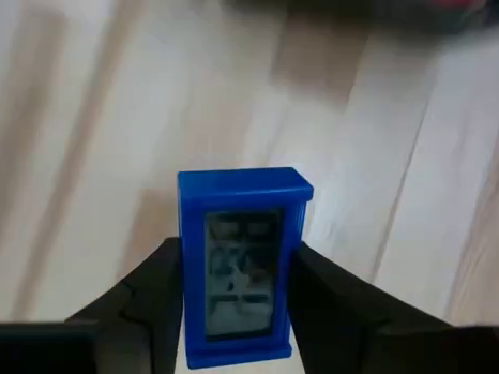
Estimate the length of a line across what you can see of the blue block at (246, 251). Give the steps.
Actual size: about 5.8 cm
Edge pixels: (244, 169), (251, 362)
Size in the image = sqrt((251 - 244)^2 + (362 - 169)^2) = 193 px
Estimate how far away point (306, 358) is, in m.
0.085
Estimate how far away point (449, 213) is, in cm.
18.8
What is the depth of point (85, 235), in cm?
17.2
